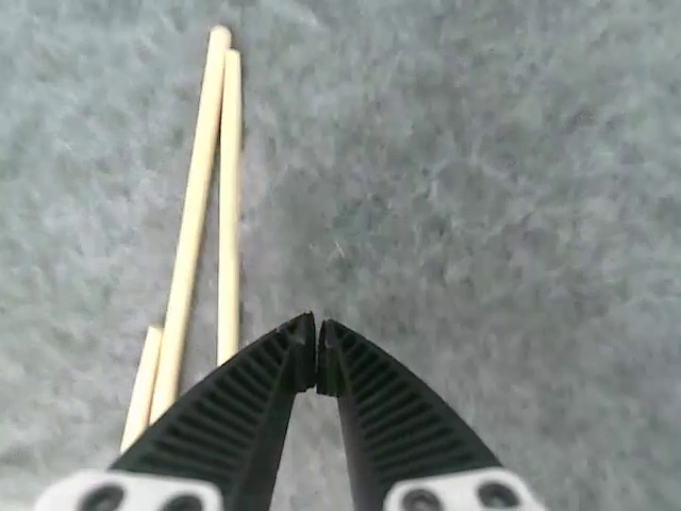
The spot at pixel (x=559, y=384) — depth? Around 12.3 centimetres
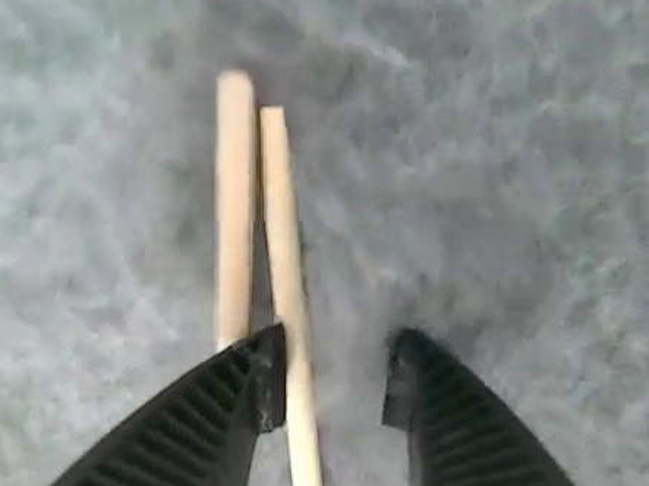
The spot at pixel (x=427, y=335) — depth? Around 12.0 centimetres
